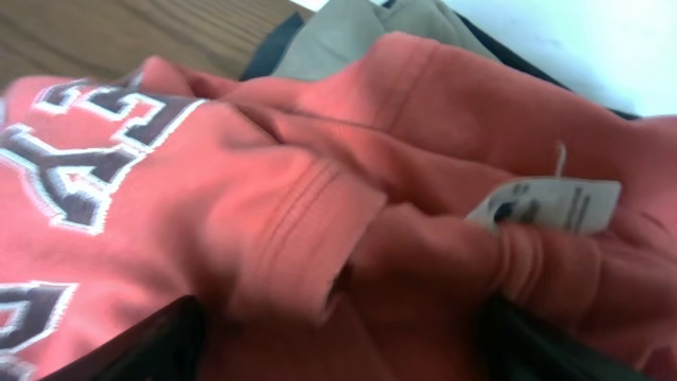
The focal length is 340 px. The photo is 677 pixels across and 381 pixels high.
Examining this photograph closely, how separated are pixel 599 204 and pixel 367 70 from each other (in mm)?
77

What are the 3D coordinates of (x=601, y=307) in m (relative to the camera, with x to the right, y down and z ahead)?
(0.062, 0.028, 0.081)

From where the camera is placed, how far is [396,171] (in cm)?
9.6

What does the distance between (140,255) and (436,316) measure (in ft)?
0.250

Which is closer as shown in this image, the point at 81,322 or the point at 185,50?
the point at 81,322

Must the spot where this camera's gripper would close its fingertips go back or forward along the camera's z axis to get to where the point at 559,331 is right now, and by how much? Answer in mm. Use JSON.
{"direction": "back", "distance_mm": 26}

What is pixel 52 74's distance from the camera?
0.855 feet

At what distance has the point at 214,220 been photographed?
8.5 cm

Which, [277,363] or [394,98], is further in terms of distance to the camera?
[394,98]

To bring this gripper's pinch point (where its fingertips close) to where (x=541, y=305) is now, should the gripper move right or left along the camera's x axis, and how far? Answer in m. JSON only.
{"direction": "right", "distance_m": 0.049}

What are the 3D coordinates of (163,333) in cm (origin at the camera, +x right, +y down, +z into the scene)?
(-3.9, 3.1, 7.4)

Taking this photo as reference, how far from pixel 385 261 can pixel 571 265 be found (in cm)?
4.5

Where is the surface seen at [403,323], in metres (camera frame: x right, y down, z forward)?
(0.015, 0.032, 0.084)

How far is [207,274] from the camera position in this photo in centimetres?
8.4

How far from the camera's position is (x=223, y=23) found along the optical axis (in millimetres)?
279

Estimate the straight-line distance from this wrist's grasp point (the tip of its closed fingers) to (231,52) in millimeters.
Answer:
241

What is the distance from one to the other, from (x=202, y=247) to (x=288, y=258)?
0.023 m

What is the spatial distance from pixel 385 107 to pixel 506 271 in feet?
0.187

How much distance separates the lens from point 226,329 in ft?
0.278

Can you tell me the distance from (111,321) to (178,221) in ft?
0.093

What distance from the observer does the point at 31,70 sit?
0.262 metres

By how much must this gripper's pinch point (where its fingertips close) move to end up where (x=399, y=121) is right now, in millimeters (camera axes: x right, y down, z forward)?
(18, -55, 9)

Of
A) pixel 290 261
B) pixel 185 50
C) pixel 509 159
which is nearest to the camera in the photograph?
pixel 290 261

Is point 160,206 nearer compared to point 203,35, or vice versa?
point 160,206

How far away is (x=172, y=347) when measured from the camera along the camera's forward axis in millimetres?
79

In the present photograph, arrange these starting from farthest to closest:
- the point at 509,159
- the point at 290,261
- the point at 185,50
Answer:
the point at 185,50 > the point at 509,159 > the point at 290,261

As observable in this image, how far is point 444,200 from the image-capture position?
93 mm
